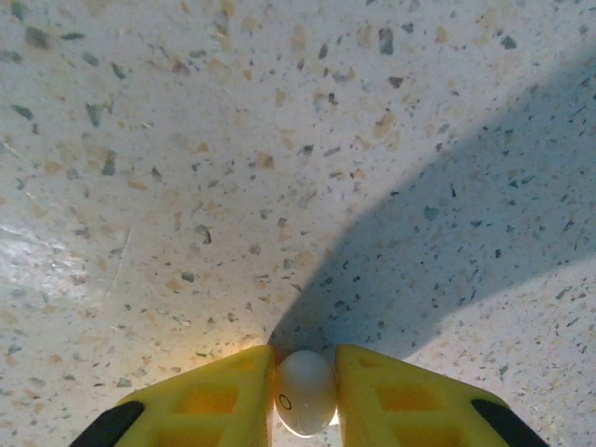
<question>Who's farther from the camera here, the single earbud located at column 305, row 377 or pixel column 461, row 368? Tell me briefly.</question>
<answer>Pixel column 461, row 368 sits farther back.</answer>
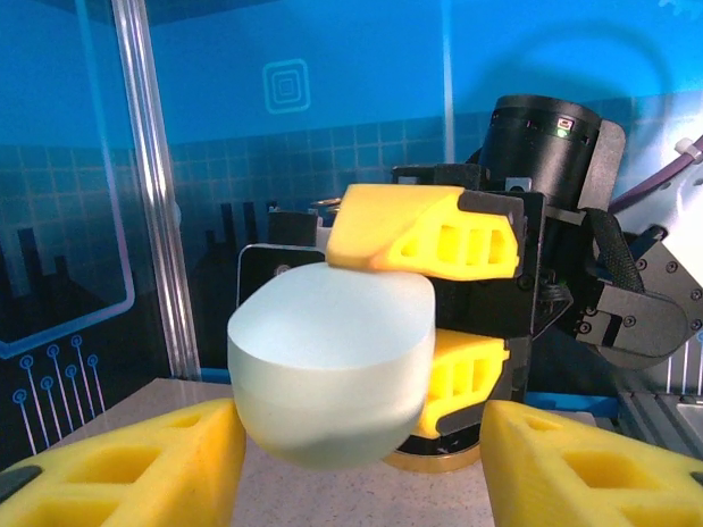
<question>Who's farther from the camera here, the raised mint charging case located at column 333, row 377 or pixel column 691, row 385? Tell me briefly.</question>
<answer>Pixel column 691, row 385 sits farther back.</answer>
